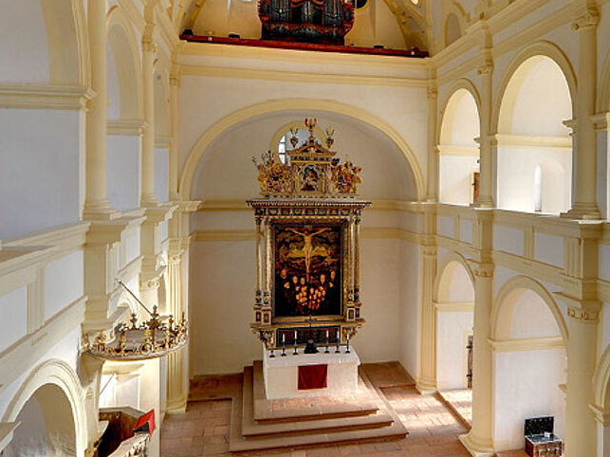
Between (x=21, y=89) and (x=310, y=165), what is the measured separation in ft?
30.5

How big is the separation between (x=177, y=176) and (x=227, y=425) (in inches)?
233

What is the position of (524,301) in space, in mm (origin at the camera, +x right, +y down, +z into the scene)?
(4408, 1464, 12145)

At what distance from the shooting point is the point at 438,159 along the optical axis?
602 inches

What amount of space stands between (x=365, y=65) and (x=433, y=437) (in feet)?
29.6

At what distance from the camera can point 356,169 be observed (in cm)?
1523

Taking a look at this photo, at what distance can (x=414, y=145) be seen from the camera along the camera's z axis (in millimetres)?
15982

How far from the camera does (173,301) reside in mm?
14320

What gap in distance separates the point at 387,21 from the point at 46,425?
1335cm

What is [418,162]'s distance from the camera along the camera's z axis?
15973 mm

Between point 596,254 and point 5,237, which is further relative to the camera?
point 596,254

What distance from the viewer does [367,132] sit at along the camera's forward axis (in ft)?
56.6

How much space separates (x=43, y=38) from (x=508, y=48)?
801 cm

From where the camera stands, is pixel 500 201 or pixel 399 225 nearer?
pixel 500 201

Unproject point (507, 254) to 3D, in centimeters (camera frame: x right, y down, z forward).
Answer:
(378, 48, 1128)

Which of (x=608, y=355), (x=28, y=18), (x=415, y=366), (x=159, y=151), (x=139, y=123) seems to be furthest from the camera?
(x=415, y=366)

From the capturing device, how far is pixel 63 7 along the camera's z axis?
248 inches

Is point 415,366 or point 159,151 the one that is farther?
point 415,366

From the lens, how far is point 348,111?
1575 cm

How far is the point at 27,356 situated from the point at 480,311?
29.7 feet

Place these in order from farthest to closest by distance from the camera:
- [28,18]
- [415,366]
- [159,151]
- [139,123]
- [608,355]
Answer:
[415,366] > [159,151] > [139,123] > [608,355] > [28,18]

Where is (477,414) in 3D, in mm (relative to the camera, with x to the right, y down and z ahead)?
(3582, 3819, 12679)

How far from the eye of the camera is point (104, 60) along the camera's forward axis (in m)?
7.34
